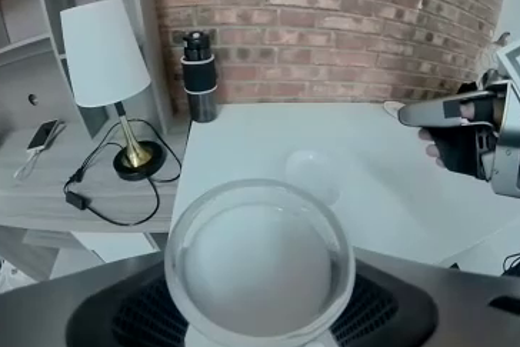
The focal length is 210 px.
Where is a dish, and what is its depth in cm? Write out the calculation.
Pixel: (312, 167)
Endpoints: (289, 155), (338, 186)
Size in the image = sqrt((338 - 289)^2 + (186 - 155)^2) = 58 px
Actual size ≈ 13.3 cm
Depth = focal length * actual size / size in the image = 210 * 13.3 / 58 = 48.2 cm
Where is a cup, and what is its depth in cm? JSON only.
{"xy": [260, 263], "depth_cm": 8.6}
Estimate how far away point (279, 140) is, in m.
0.580
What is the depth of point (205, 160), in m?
0.507
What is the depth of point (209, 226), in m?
0.092
